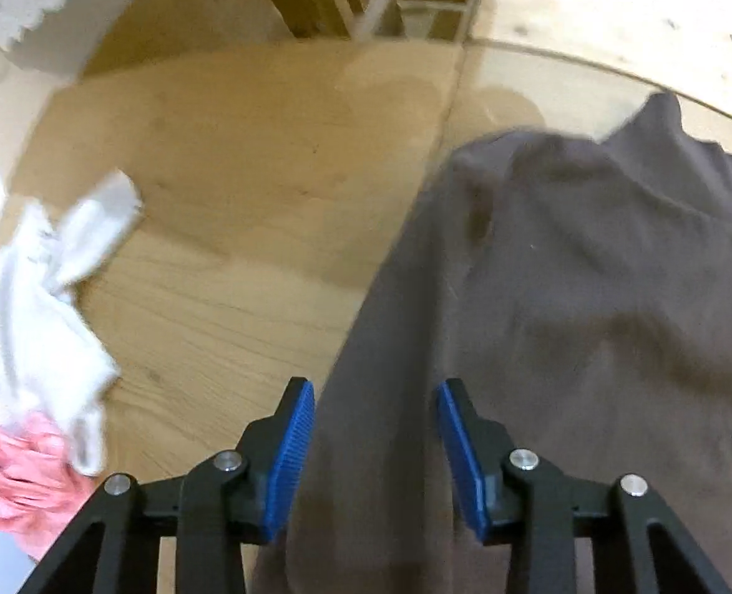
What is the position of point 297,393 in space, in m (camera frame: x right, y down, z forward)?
(-0.019, 0.027, 0.104)

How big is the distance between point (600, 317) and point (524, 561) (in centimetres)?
13.6

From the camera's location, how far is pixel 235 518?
63 millimetres

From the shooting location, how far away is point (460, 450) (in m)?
0.083

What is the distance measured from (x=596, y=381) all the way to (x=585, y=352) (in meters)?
0.015

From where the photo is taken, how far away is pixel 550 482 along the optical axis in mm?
65

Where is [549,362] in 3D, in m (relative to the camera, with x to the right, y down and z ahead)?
(0.080, 0.029, 0.155)

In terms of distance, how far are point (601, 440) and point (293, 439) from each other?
0.134 meters

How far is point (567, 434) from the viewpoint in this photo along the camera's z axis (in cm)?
14.5

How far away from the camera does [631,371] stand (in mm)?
146

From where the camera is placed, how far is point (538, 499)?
0.060 meters

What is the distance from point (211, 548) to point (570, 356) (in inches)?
6.12

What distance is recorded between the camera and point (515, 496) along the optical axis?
66mm

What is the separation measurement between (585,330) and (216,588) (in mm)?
166

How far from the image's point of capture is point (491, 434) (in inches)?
3.30

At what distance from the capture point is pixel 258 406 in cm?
20.5

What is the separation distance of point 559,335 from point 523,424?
0.042 m

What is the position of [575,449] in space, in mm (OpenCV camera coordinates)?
(90, 67, 142)
